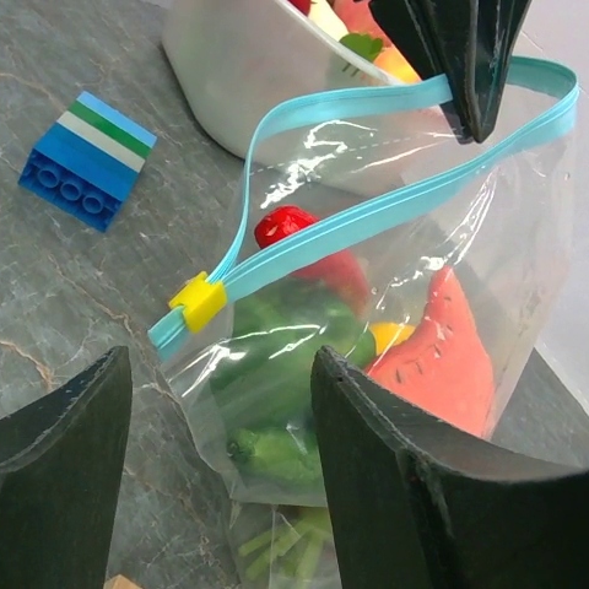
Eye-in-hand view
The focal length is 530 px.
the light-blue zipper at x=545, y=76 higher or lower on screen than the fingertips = higher
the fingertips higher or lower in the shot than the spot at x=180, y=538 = higher
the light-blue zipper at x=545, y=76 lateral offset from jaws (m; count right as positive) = 0.137
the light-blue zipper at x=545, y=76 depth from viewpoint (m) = 0.223
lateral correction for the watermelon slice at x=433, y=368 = right
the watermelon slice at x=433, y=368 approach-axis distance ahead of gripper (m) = 0.044
